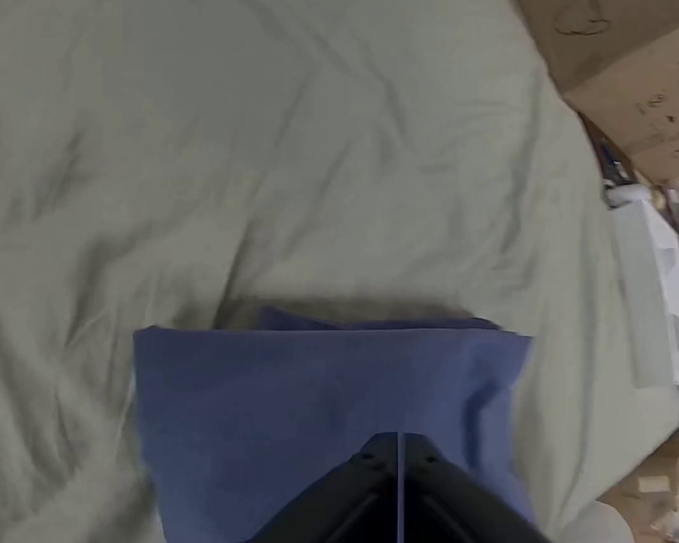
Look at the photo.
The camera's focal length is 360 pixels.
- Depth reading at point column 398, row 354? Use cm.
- 17.4 cm
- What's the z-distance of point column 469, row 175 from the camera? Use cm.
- 29.2 cm
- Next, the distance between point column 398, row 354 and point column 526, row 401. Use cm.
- 15.5 cm
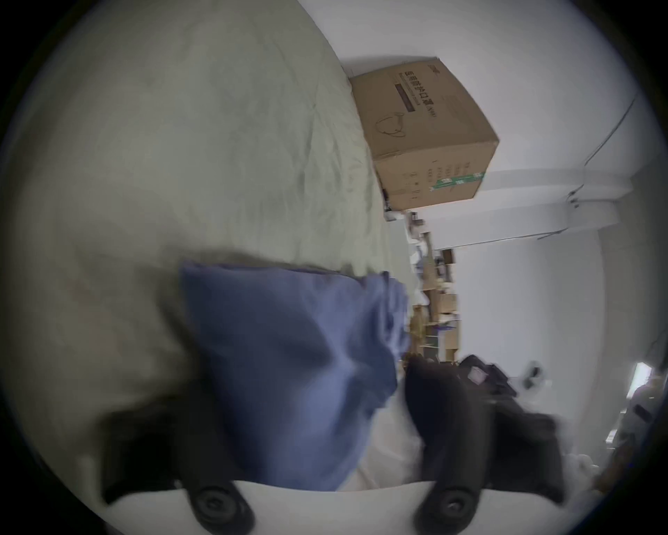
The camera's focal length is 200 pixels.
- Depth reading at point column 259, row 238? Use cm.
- 10.7 cm
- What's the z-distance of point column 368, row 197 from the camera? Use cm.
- 41.1 cm
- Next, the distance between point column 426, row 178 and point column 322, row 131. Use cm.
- 67.0 cm
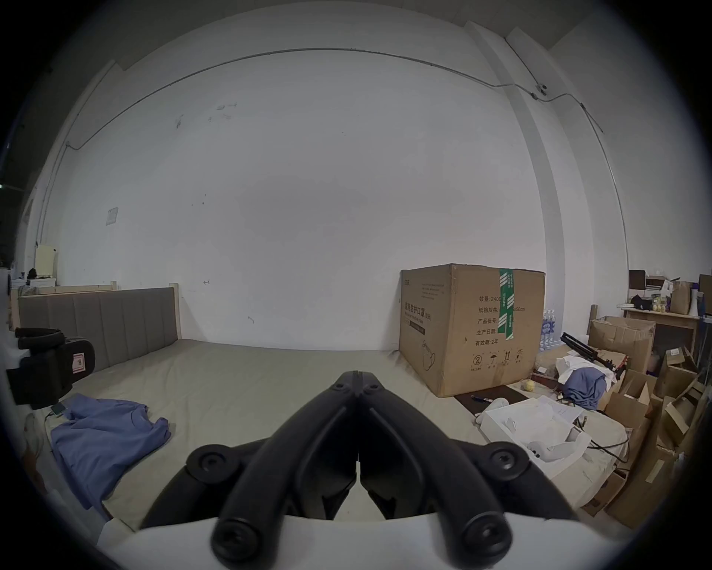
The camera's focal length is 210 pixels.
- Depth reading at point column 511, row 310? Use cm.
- 68.7 cm
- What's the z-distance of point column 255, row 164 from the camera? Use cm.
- 118.2 cm
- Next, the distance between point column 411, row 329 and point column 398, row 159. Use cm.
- 110.7 cm
